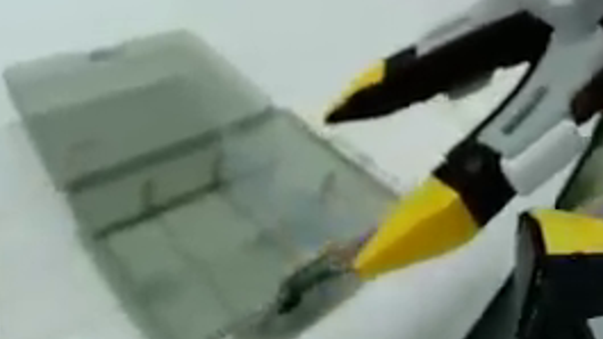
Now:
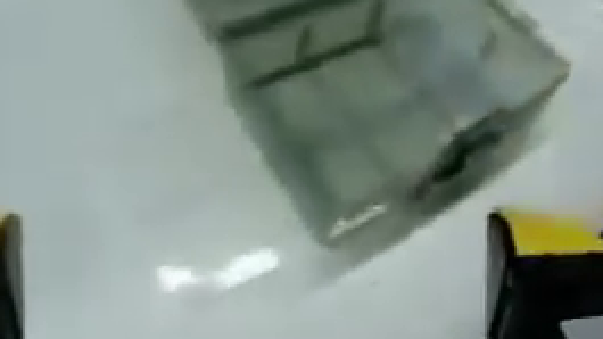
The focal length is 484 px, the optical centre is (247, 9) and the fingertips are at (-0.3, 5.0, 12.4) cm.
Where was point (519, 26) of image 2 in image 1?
[355, 165]
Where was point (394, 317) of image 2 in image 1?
out of view
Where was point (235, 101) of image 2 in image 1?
[85, 247]
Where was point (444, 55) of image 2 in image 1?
[283, 197]
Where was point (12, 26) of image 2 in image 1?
out of view
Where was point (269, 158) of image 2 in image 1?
[120, 298]
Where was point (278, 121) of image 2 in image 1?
[125, 268]
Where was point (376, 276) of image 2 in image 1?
out of view
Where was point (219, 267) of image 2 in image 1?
out of view
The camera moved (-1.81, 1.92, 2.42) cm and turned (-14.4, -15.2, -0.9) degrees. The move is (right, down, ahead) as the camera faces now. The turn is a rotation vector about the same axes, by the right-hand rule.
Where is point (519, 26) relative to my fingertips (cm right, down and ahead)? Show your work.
Same point in image 1: (355, 165)
Lens distortion: too large to triangulate
Estimated depth ≈ 25.4 cm
Right of the camera ≈ 16.2 cm
Down from the camera ≈ 1.0 cm
Offset = (right, down, depth) - fingertips = (16.2, 1.0, 25.4) - (-0.3, 5.0, 12.4) = (16.5, -4.0, 13.0) cm
Between the fingers? no
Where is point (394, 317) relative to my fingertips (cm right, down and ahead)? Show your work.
Same point in image 1: out of view, so can't triangulate
Estimated depth ≈ 17.5 cm
Right of the camera ≈ 6.5 cm
Down from the camera ≈ 13.6 cm
Offset = (right, down, depth) - fingertips = (6.5, 13.6, 17.5) - (-0.3, 5.0, 12.4) = (6.8, 8.6, 5.1) cm
Between the fingers? no
